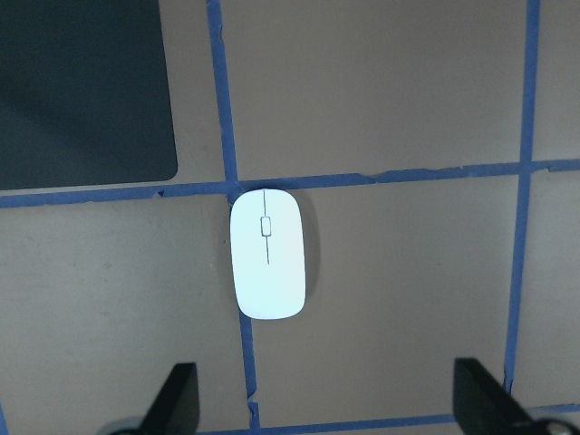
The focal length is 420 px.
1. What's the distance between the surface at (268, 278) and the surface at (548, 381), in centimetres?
28.9 centimetres or so.
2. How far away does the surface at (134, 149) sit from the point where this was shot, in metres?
Roughly 0.331 metres from the viewpoint.
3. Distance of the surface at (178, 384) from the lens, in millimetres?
It's about 129 millimetres away.
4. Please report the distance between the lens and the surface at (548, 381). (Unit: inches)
Somewhere near 15.8 inches.
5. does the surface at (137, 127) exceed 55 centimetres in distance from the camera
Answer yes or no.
no
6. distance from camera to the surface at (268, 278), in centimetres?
Around 35.4 centimetres.
